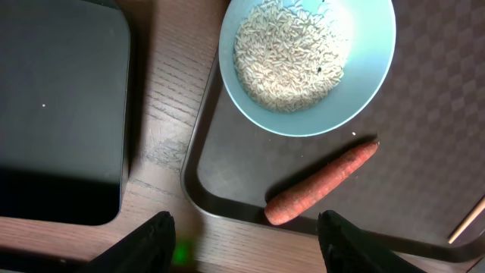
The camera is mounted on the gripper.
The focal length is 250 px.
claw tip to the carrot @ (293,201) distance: 16cm
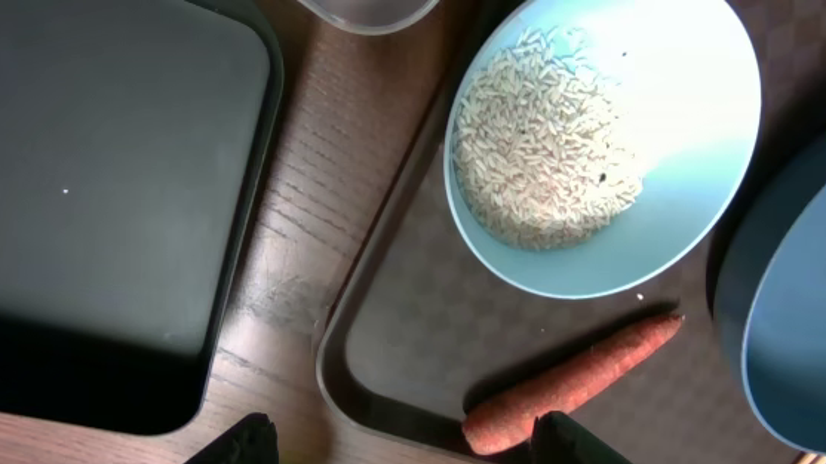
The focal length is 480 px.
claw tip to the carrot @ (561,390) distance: 18cm
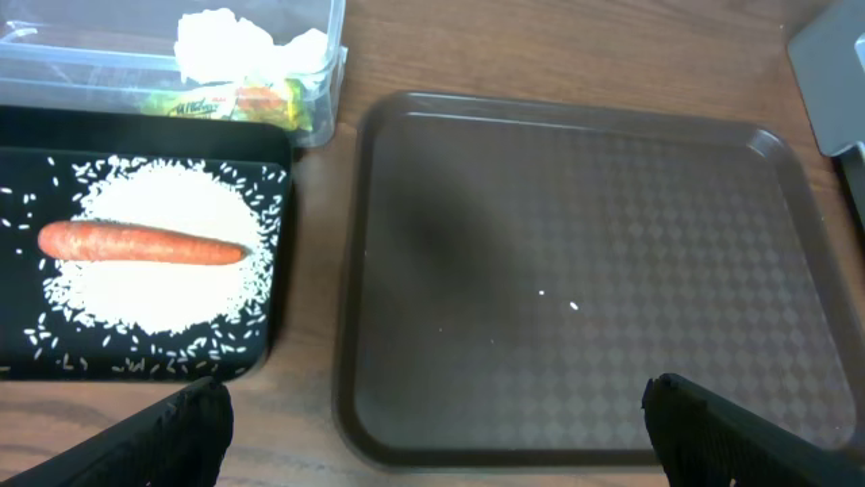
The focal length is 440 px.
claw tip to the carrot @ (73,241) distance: 32cm
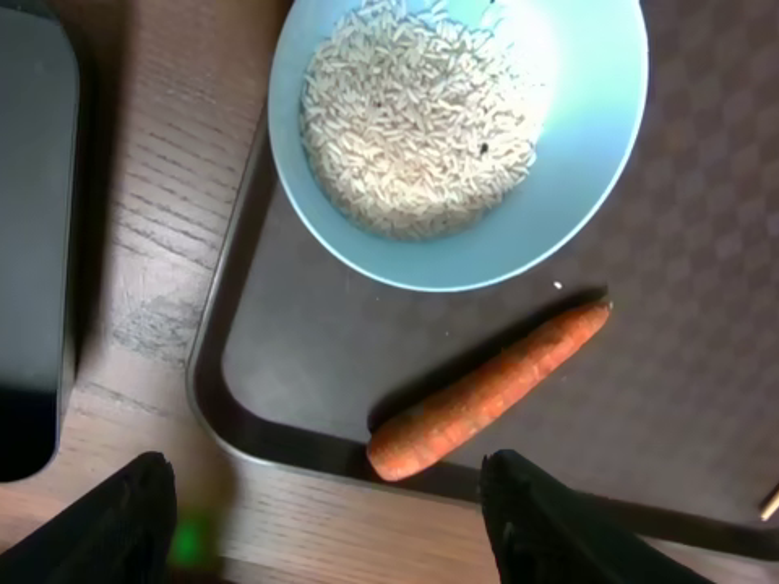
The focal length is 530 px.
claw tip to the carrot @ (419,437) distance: 16cm
